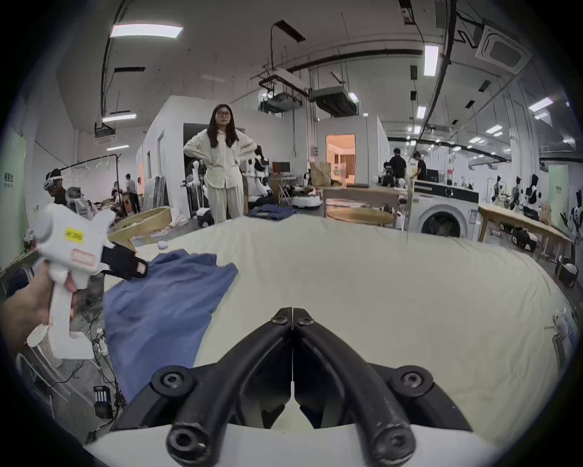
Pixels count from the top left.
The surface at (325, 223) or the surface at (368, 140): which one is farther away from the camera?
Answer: the surface at (368, 140)
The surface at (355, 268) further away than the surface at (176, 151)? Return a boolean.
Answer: false
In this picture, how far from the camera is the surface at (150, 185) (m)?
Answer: 3.50 m
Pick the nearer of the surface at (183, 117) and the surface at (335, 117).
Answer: the surface at (183, 117)
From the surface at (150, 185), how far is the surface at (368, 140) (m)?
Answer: 6.92 m
